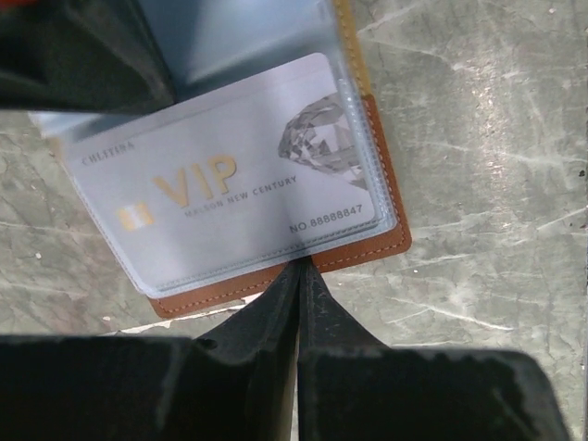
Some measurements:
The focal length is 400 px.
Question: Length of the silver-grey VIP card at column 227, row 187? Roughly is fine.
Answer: approximately 0.09 meters

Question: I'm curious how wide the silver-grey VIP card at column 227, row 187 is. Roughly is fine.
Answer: approximately 0.06 meters

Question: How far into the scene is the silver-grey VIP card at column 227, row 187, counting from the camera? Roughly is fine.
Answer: approximately 0.13 meters

